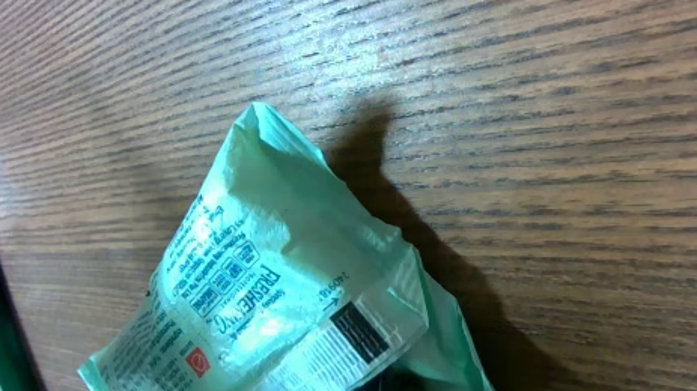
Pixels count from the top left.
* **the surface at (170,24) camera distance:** 12.8 cm
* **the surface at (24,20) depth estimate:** 17.2 cm
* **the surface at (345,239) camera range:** 9.0 cm
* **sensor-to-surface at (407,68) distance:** 9.1 cm
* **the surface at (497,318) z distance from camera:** 9.0 cm
